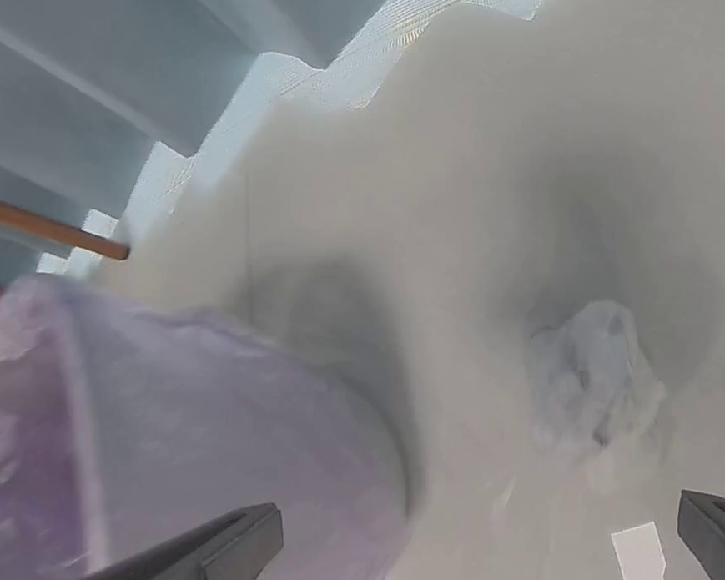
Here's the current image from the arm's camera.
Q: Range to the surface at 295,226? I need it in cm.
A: roughly 45.6 cm
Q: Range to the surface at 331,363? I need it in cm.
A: roughly 38.4 cm
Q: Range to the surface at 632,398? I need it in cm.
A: roughly 17.3 cm
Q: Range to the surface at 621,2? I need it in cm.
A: roughly 32.1 cm
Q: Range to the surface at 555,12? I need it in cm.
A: roughly 35.8 cm
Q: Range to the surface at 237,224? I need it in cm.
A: roughly 51.4 cm
